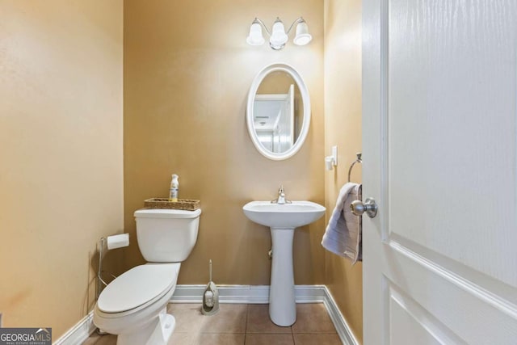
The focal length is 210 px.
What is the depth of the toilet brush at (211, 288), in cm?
150.4
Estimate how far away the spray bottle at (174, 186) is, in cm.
157.2
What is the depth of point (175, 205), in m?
1.504
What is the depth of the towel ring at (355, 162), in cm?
100.5
